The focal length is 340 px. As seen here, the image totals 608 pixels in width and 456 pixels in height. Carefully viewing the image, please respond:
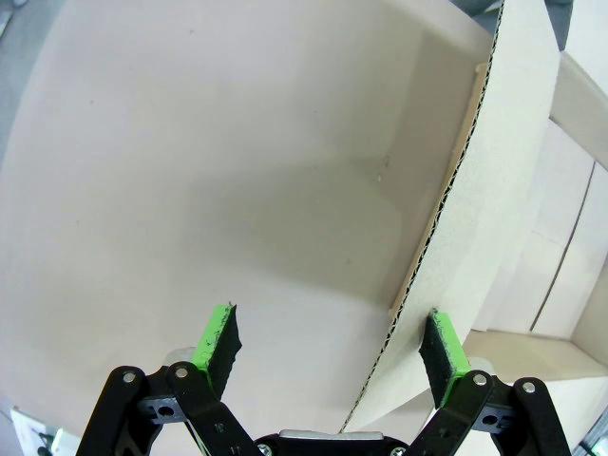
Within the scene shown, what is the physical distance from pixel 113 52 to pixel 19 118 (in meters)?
0.107

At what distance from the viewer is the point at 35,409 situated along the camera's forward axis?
278 mm

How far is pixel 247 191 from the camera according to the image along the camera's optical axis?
0.270 m

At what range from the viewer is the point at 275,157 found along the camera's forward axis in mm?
267

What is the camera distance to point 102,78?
225mm

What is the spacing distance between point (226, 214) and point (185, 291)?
76 millimetres

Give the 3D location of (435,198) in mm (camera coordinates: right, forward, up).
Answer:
(120, 299, 32)

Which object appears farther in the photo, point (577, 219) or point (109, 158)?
point (577, 219)

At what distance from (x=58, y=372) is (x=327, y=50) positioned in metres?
0.404

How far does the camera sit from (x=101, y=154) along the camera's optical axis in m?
0.240

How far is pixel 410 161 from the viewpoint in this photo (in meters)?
0.287

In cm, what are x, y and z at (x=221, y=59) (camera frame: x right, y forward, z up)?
(-6.4, 24.0, 13.5)

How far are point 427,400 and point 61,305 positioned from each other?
409mm

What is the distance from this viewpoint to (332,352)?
31.9 cm

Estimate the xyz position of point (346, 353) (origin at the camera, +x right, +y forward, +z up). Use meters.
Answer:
(0.042, 0.323, -0.119)

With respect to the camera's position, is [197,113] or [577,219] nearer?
[197,113]

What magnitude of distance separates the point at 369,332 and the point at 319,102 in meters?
0.215

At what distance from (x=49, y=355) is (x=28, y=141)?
0.212m

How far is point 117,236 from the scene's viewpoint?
0.258 metres

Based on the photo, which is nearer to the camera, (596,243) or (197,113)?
(197,113)

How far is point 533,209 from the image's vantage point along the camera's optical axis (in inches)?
12.67
